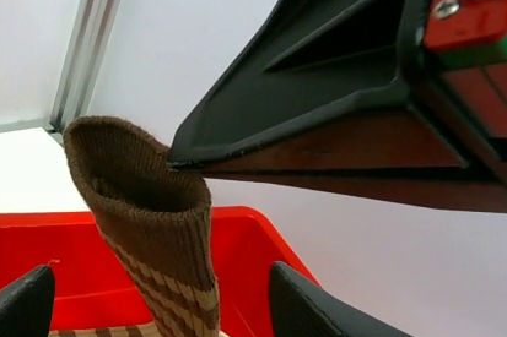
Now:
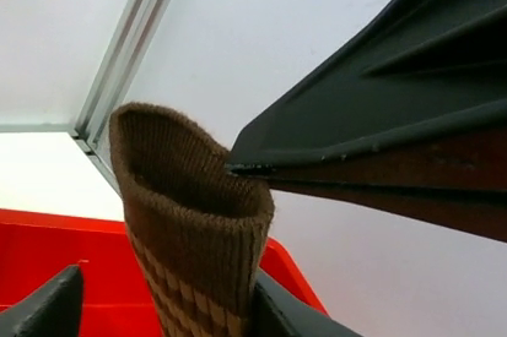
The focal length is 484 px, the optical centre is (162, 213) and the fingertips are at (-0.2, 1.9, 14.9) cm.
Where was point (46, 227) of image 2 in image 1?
[28, 226]
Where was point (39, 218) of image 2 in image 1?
[21, 218]
